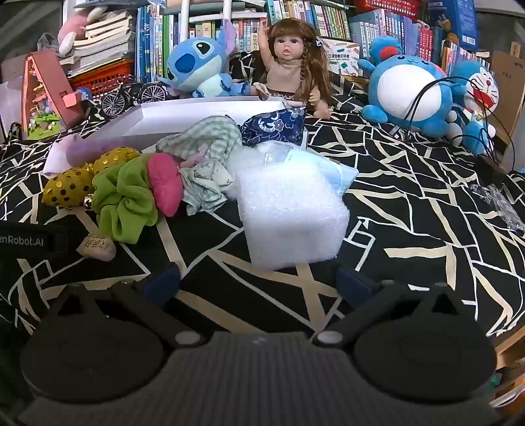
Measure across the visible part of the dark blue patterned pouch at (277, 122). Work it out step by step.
Real size ~ 6.3 cm
Edge pixels: (242, 124), (303, 122)
Apparent size = sqrt((303 - 242)**2 + (124 - 122)**2) = 61 px
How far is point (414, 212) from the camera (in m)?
0.208
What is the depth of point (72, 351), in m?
0.040
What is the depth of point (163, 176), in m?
0.166
